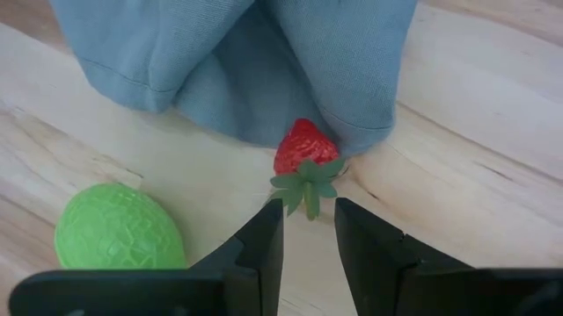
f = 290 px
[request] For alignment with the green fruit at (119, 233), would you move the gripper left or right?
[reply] left
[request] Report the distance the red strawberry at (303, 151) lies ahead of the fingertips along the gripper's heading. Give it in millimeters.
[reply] 29 millimeters
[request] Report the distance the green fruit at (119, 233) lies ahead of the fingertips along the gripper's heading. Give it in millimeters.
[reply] 8 millimeters
